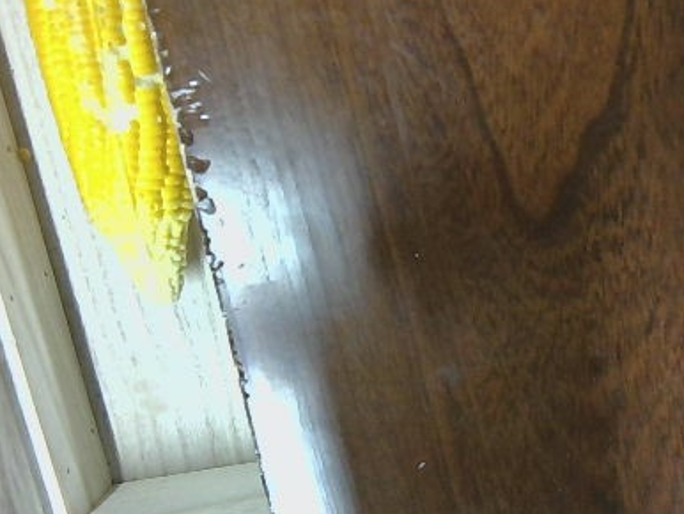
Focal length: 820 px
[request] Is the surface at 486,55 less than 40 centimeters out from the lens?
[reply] Yes.
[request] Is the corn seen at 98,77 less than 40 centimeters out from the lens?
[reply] Yes.
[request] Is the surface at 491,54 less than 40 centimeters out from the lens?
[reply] Yes.
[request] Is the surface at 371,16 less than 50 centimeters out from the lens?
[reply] Yes.
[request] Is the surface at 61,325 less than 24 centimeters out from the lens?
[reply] No.
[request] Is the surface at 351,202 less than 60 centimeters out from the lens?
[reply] Yes.
